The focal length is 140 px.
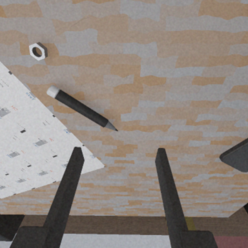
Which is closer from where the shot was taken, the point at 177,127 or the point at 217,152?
the point at 177,127

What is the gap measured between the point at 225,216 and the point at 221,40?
0.48 m

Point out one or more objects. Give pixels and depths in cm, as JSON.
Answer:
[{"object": "nut", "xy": [35, 53], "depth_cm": 12.9}, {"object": "marker", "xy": [79, 107], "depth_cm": 15.7}]

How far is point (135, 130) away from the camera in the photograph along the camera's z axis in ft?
0.63

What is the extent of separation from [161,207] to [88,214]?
0.680ft

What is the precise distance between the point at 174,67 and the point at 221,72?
0.05 meters

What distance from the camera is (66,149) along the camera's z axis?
0.717 ft

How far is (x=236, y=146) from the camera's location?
8.19 inches

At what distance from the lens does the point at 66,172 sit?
100 mm

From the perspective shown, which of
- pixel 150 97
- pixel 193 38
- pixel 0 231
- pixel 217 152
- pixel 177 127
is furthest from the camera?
pixel 0 231

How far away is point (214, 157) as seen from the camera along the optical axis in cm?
23.0

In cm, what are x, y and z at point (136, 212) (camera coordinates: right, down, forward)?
(3.3, 24.6, 38.3)

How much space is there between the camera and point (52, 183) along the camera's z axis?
287 millimetres

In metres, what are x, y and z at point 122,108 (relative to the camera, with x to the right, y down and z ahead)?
(-0.002, -0.019, 0.171)

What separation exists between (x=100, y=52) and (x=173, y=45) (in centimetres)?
6.8

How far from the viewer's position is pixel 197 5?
110 mm

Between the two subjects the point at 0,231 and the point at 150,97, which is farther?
the point at 0,231

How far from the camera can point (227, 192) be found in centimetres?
30.6
